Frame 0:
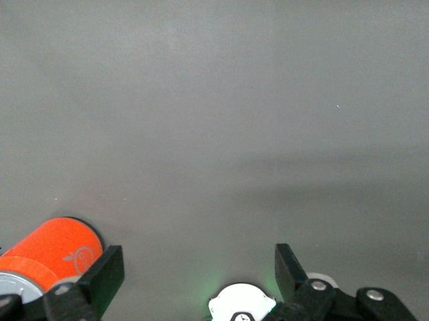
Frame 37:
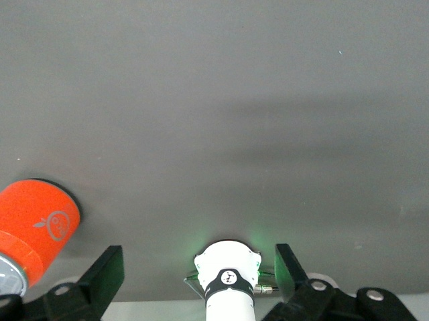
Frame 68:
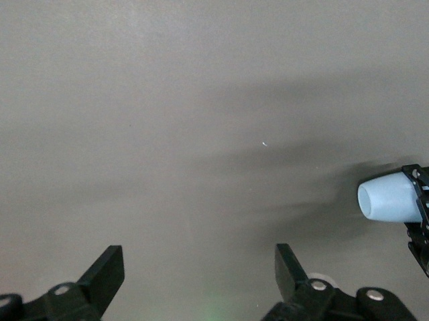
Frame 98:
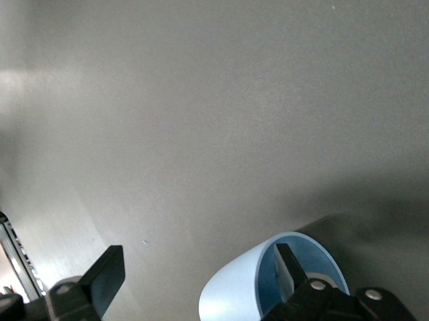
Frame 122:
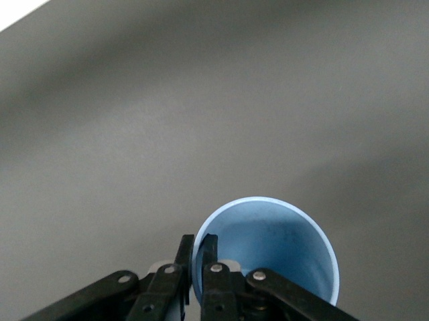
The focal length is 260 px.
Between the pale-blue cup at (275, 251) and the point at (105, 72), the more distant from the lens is the point at (105, 72).
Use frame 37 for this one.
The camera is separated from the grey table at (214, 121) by 55.2 cm.
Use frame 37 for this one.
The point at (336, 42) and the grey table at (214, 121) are 27.5 cm apart.
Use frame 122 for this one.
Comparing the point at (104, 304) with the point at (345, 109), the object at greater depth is the point at (345, 109).
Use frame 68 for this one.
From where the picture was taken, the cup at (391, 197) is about 35.4 cm away.
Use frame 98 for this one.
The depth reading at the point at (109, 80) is 30.1 cm.
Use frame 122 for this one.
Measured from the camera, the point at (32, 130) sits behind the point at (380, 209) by 6.9 cm.
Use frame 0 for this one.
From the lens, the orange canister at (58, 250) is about 58.0 cm away.
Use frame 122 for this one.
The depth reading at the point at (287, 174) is 40.8 cm.
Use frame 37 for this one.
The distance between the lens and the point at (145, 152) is 58.6 cm.
